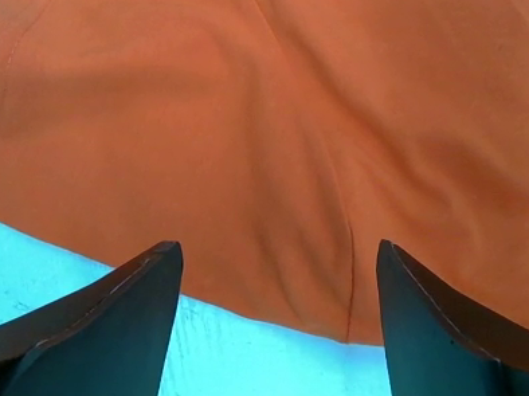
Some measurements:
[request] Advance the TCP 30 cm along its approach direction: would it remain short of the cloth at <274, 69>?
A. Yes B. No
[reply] B
